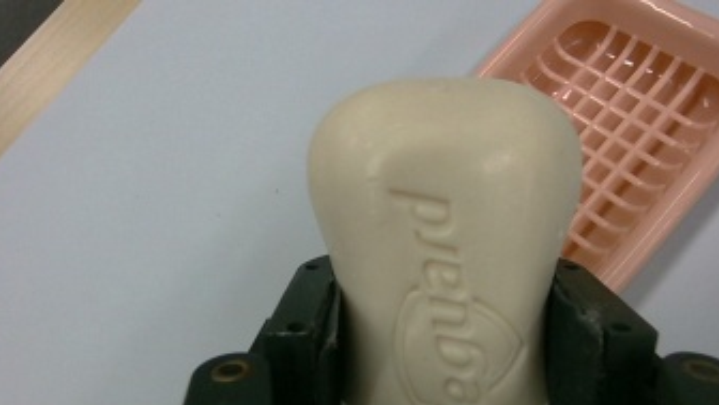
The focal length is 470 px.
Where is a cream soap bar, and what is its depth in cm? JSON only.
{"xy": [446, 155], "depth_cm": 7.5}
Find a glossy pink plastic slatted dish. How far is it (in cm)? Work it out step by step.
Location: (662, 80)
Edges: (518, 28), (707, 185)
Size in pixels = sqrt((707 - 518)^2 + (185 - 28)^2) = 246 px
True size ≈ 8.9 cm
Depth = focal length * true size / size in pixels = 470 * 8.9 / 246 = 17.0 cm
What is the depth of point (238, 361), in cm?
7.1
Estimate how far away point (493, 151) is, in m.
0.07
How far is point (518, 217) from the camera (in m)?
0.08
